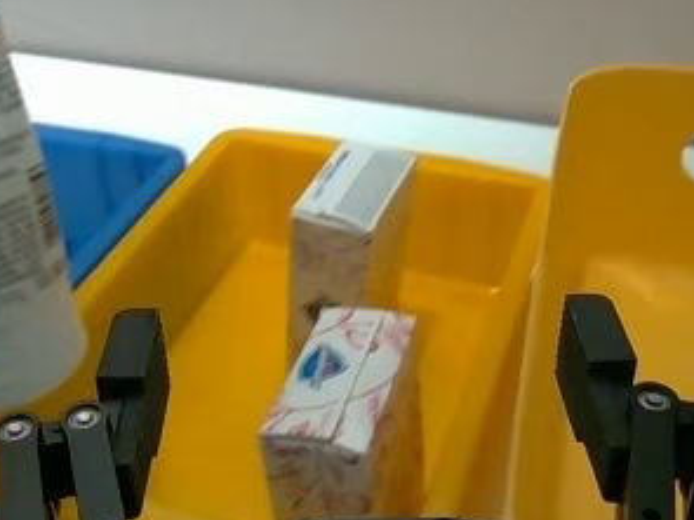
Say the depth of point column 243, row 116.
Approx. 0.649 m.
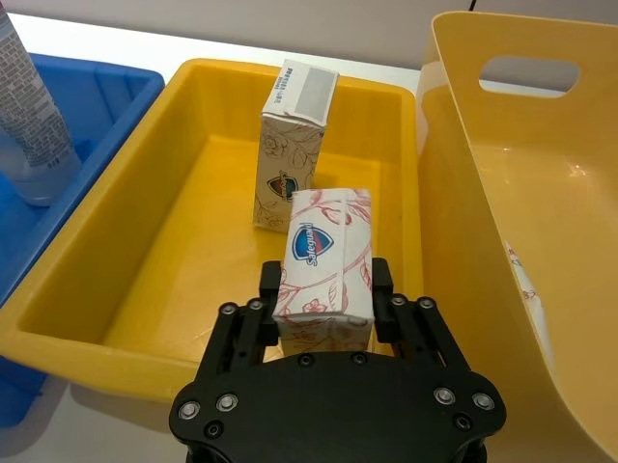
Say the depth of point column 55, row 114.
Approx. 0.237 m.
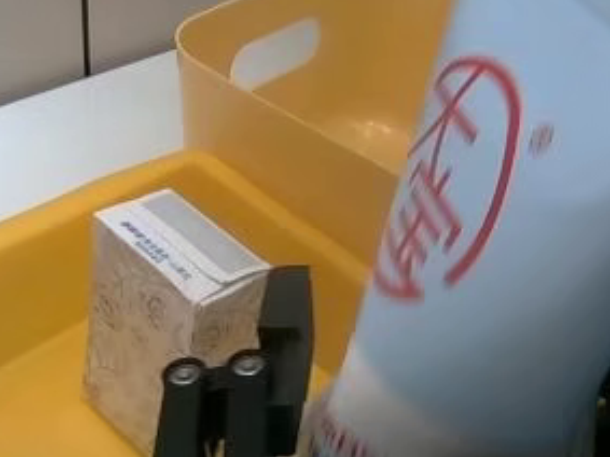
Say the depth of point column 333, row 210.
Approx. 0.382 m.
